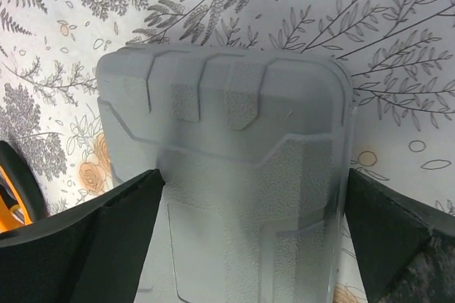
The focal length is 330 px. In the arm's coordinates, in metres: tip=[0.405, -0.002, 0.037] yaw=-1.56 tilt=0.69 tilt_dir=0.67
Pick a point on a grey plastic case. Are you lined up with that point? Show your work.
Grey plastic case: at (243, 129)
Going straight down, the gripper lands at: (250, 175)
Gap right in the picture: about 0.007 m (as if seen from straight overhead; perspective puts the point's pixel left of the landing spot)
Gap up in the picture: about 0.030 m
Picture right, in the arm's axes = (cos(yaw), sin(yaw)) = (cos(-1.56), sin(-1.56)) = (0.011, -1.000)
Picture up, in the arm's axes = (-sin(yaw), cos(yaw)) = (1.000, 0.011)
Move = gap right * picture right + gap up * picture up = 0.007 * (0.011, -1.000) + 0.030 * (1.000, 0.011) = (0.030, -0.007) m
Goal = tip + move = (0.405, -0.002) + (0.030, -0.007) = (0.435, -0.009) m
Length of the move = sqrt(0.030^2 + (-0.007)^2) = 0.031 m
Lined up (within 0.02 m)? 0.031 >= 0.02, so no
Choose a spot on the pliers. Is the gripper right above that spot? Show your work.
Pliers: at (2, 206)
Going straight down, the gripper lands at: (250, 175)
Gap right in the picture: about -0.280 m
Gap up in the picture: about -0.104 m
Picture right, in the arm's axes = (cos(yaw), sin(yaw)) = (cos(-1.56), sin(-1.56)) = (0.011, -1.000)
Picture up, in the arm's axes = (-sin(yaw), cos(yaw)) = (1.000, 0.011)
Move = gap right * picture right + gap up * picture up = -0.280 * (0.011, -1.000) + (-0.104) * (1.000, 0.011) = (-0.107, 0.279) m
Goal = tip + move = (0.405, -0.002) + (-0.107, 0.279) = (0.298, 0.277) m
Length of the move = sqrt((-0.107)^2 + 0.279^2) = 0.299 m
Lined up (within 0.02 m)? 0.299 >= 0.02, so no
